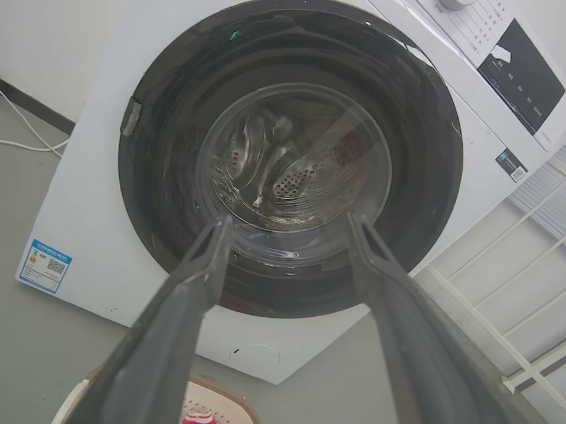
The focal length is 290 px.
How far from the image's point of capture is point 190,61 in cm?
34.8

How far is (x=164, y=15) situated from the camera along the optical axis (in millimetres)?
345

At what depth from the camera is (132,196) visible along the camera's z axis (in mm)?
428

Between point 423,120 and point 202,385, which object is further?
point 202,385

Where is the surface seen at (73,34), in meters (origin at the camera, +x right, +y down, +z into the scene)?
(-0.632, -0.536, 0.847)

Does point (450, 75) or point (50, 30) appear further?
point (50, 30)

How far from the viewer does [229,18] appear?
1.076ft

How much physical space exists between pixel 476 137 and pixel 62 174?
64.2 centimetres

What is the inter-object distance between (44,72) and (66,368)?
2.954 feet

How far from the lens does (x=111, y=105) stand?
392mm

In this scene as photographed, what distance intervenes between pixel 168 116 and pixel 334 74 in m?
0.226

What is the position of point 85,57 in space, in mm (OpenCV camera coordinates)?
(-611, -480, 879)

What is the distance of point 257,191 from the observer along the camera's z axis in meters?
0.528

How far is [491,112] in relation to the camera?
0.416 m

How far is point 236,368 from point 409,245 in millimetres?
500

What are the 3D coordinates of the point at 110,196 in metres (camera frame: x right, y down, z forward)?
(-0.274, -0.024, 0.463)

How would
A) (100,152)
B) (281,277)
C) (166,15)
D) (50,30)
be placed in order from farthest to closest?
(50,30) > (281,277) > (100,152) > (166,15)

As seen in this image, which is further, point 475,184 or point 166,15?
point 475,184

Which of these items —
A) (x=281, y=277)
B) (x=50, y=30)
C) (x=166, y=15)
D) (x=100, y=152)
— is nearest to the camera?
(x=166, y=15)

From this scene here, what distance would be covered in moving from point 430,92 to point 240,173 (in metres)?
0.316

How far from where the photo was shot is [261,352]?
66.1cm

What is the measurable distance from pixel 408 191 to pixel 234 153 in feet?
0.946

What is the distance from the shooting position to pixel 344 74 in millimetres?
369
